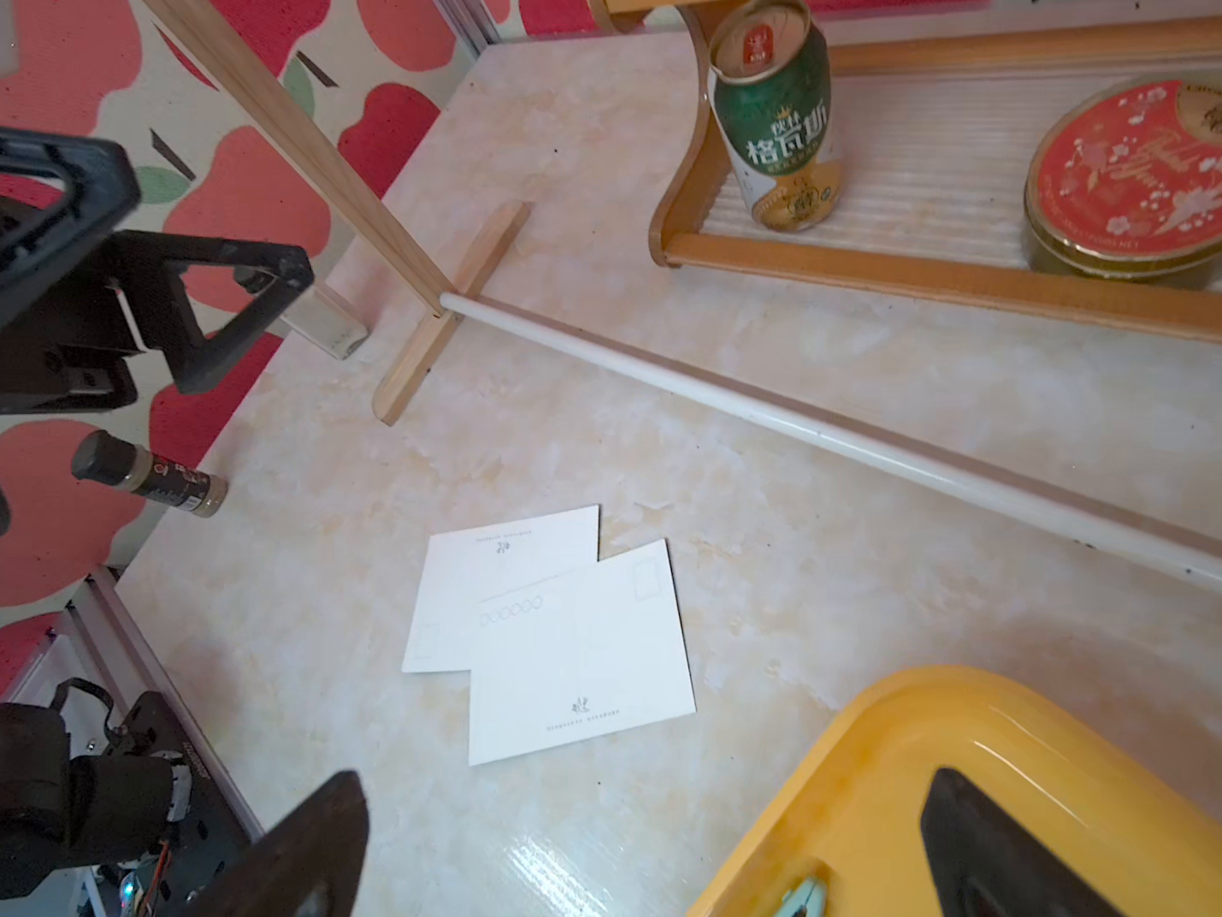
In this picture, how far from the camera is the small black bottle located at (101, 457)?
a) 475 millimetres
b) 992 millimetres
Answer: a
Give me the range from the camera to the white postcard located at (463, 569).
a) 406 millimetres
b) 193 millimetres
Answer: a
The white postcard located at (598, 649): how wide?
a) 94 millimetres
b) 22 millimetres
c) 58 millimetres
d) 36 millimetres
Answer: a
